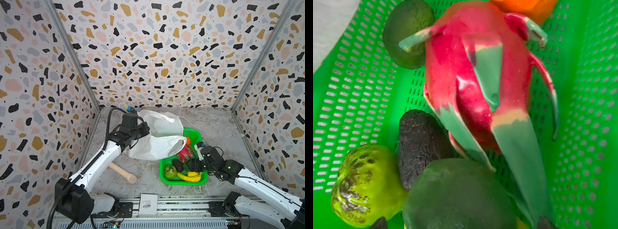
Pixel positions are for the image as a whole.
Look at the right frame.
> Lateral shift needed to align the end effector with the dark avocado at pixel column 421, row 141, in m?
0.036 m to the left, approximately.
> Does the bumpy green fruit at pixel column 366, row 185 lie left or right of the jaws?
It's left for the bumpy green fruit at pixel column 366, row 185.
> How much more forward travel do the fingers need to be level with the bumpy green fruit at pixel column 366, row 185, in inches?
Approximately 2.4 in.
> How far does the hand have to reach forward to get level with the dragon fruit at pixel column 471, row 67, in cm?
About 6.4 cm along the axis.
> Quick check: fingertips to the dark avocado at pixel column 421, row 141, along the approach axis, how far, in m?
Close to 0.088 m.
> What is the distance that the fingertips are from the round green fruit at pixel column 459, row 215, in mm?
My estimate: 5 mm.
